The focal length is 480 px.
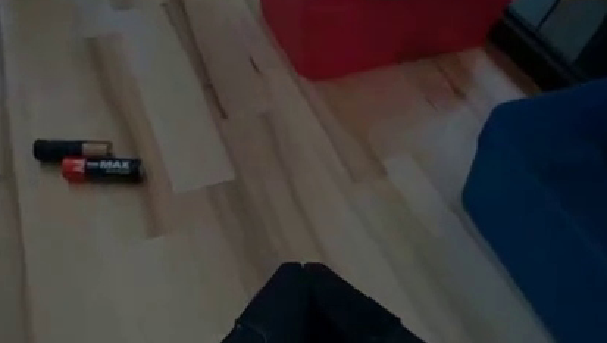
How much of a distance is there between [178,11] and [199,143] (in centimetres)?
15.5

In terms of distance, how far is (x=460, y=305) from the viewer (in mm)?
267

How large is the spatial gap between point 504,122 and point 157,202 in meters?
0.204

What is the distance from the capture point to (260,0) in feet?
1.343

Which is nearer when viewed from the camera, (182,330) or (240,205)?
(182,330)

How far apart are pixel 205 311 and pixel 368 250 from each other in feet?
0.330

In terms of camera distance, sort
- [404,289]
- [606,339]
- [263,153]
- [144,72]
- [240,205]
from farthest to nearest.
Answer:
[144,72]
[263,153]
[240,205]
[404,289]
[606,339]

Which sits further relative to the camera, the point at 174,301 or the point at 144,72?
the point at 144,72

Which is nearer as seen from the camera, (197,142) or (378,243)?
(378,243)

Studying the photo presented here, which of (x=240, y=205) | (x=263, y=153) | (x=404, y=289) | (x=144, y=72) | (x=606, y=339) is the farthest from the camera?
(x=144, y=72)

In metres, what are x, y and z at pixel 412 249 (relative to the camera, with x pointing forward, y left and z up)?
(0.286, -0.063, -0.046)

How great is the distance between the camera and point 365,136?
340mm

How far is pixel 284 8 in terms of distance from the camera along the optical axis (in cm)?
36.2

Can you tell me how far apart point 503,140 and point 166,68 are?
0.797 ft

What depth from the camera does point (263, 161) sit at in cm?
31.6

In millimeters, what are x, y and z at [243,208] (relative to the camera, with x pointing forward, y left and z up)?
(291, 38, -23)

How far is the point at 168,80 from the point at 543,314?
0.944 ft

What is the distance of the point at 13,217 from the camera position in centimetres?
26.9

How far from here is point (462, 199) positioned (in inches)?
12.29

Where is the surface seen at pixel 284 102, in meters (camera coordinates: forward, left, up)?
(0.352, 0.015, 0.050)

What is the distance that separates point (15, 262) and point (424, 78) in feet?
1.025

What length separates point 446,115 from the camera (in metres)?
0.360

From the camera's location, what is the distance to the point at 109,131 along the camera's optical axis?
31.8 cm
